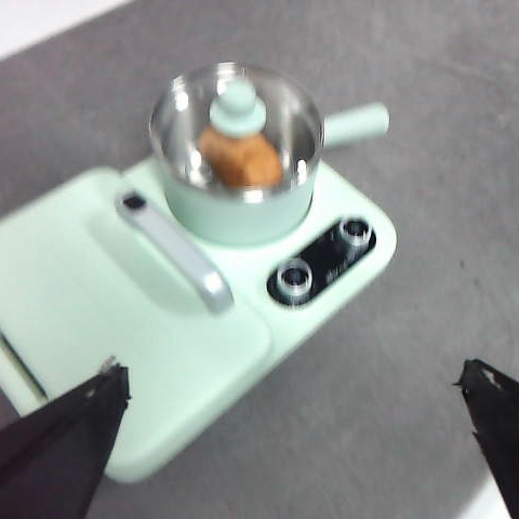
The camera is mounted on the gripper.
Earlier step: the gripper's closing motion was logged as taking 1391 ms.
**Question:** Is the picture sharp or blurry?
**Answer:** The picture is somewhat blurry.

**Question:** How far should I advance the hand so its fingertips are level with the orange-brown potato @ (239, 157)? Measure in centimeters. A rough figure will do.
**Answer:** Roughly 34 cm ahead of the tips.

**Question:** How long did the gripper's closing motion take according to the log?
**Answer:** 1391 ms

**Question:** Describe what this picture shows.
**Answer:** A gripper is above a grey surface with a mint-green cooking appliance that has a lidded part with a handle, two knobs, and a small pot holding an orange-brown item.

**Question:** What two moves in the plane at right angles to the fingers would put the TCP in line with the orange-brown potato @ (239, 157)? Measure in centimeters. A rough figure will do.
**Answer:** 5 cm to the left and 0 cm up should do it.

